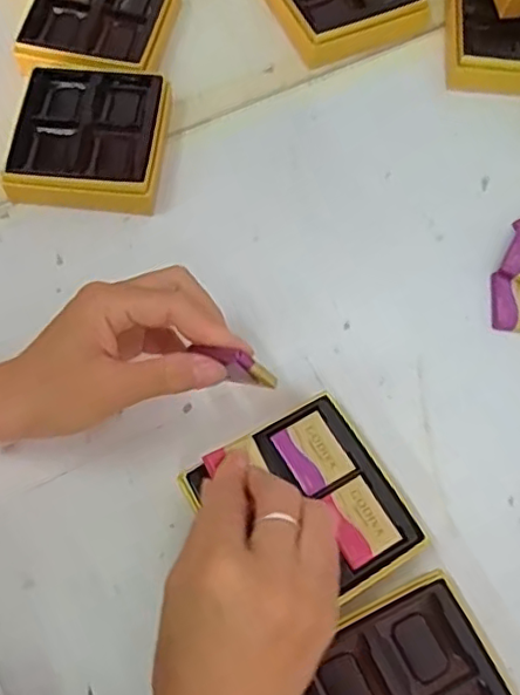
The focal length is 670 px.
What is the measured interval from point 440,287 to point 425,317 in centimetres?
2.4

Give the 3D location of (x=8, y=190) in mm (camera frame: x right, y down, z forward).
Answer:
(-165, -103, 434)

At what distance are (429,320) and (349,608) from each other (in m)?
0.18

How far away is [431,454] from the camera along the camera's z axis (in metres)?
0.40

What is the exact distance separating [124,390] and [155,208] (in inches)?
6.79

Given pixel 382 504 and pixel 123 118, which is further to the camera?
pixel 123 118

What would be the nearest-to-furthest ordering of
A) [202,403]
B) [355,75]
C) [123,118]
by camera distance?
1. [202,403]
2. [123,118]
3. [355,75]

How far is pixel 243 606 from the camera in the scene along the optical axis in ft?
0.89

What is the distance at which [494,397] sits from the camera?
416 mm

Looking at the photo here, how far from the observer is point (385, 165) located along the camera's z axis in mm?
475

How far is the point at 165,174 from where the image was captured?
463mm

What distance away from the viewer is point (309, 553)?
0.969 feet

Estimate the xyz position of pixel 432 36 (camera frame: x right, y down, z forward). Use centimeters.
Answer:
(13.3, -23.9, 52.9)

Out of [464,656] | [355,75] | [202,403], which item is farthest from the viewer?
[355,75]

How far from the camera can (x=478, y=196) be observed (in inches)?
18.56

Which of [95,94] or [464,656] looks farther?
[95,94]

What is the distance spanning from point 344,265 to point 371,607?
0.21 metres

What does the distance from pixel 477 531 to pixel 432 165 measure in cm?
24.9

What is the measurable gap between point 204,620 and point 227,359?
120mm

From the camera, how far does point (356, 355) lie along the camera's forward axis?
0.42 m

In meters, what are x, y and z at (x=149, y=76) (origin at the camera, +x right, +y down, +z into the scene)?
(-0.077, -0.188, 0.467)

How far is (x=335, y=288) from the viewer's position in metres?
0.44

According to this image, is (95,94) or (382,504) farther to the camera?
(95,94)
